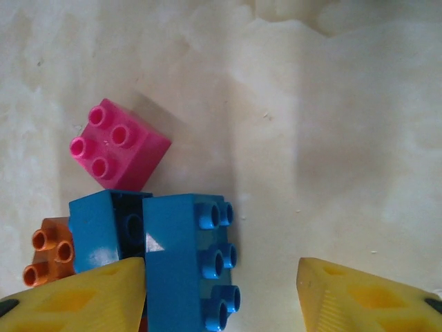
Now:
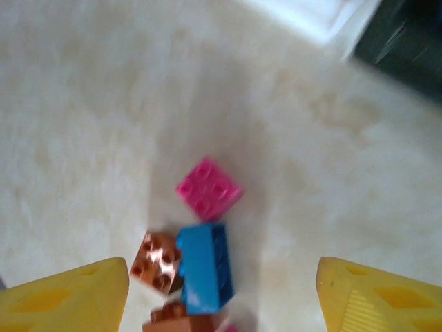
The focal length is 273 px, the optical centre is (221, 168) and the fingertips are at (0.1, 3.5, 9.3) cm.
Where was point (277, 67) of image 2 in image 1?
out of view
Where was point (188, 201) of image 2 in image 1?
[84, 165]
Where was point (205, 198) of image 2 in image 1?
[104, 156]
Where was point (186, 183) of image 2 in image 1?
[77, 139]
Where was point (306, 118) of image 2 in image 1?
[240, 21]
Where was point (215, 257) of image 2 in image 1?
[118, 235]
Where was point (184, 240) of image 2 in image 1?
[74, 218]
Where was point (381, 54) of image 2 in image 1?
out of view
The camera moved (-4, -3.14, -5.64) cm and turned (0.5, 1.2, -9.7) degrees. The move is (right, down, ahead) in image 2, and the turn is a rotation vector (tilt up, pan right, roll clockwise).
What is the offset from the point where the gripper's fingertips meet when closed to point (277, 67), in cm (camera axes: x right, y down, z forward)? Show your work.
In image 1: out of view, so can't triangulate
Depth by eye ~ 19.5 cm
Right of the camera = (x - centre x) * depth / focal length = (277 - 221) * 19.5 / 273 = 4.0 cm
Down from the camera = (y - centre y) * depth / focal length = (67 - 168) * 19.5 / 273 = -7.2 cm
From the fingertips = (right, down, depth) - fingertips = (4.0, -7.2, 19.5) - (0.1, 3.5, 9.3) = (3.9, -10.7, 10.2) cm
Between the fingers? no
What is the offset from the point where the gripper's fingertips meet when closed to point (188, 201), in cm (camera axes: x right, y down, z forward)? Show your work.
In image 1: (84, 165)
Lens distortion: small
With the camera's turn undone = (84, 165) rotated by (-0.5, -1.2, 9.7) degrees = (79, 144)
Shift in x = 79 - 188 = -109 px
Pixels from centre = 79 - 221 = -142 px
Depth = (focal length * move right - pixels from centre * move ahead) / shift = (273 * (-4) - (-142) * (-5.64)) / (-109) = (-1092 - 800.88) / (-109) = -1892.88 / (-109) = 17.4 cm
Right of the camera = (x - centre x) * depth / focal length = (188 - 221) * 17.4 / 273 = -2.1 cm
Down from the camera = (y - centre y) * depth / focal length = (201 - 168) * 17.4 / 273 = 2.1 cm
From the fingertips = (right, down, depth) - fingertips = (-2.1, 2.1, 17.4) - (0.1, 3.5, 9.3) = (-2.2, -1.4, 8.1) cm
Between the fingers? no
